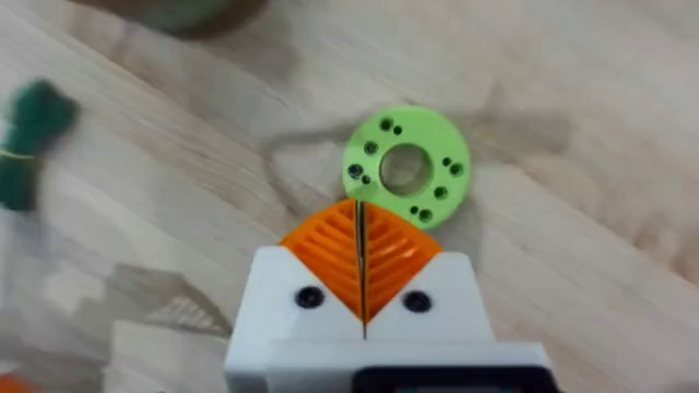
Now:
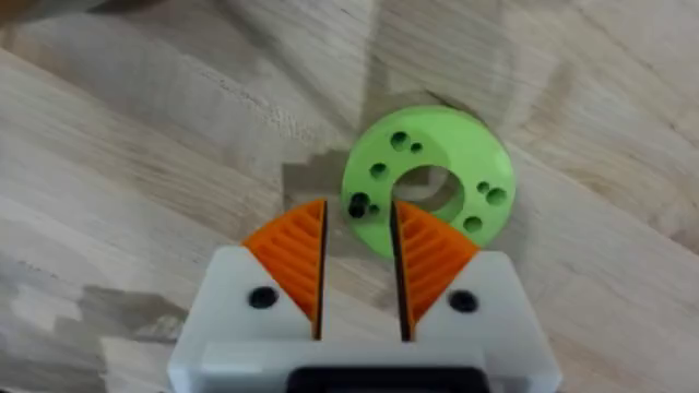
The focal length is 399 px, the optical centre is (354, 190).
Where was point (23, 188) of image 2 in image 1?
[92, 169]
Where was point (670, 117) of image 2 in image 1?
[575, 121]
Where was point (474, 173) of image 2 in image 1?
[440, 150]
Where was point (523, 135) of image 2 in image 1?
[475, 133]
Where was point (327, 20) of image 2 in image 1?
[338, 50]
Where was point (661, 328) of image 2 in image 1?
[611, 311]
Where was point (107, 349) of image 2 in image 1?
[116, 336]
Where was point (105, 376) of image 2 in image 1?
[106, 368]
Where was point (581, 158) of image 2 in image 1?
[519, 152]
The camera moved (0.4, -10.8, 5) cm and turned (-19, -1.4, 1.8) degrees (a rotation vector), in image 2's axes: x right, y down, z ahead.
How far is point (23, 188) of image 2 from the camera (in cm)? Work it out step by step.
In image 1: (92, 169)
Lens distortion: small
With the camera's turn undone = (92, 169) rotated by (19, 1.4, -1.8) degrees = (85, 39)
Disparity in y = 39 − 188 = -149 px
Pixels from centre = 39 − 190 = -151 px
Depth = (focal length × move down − pixels from centre × move ahead) ÷ disparity = (399 × (-10.8) − (-151) × 5) ÷ (-149) = (-4309.2 − (-755)) ÷ (-149) = -3554.2 ÷ (-149) = 23.9 cm
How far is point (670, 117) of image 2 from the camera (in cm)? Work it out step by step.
In image 1: (575, 121)
Lens distortion: small
With the camera's turn undone = (575, 121) rotated by (19, 1.4, -1.8) degrees = (613, -40)
Disparity in y = -40 − 117 = -157 px
Pixels from centre = -40 − 190 = -230 px
Depth = (focal length × move down − pixels from centre × move ahead) ÷ disparity = (399 × (-10.8) − (-230) × 5) ÷ (-157) = (-4309.2 − (-1150)) ÷ (-157) = -3159.2 ÷ (-157) = 20.1 cm
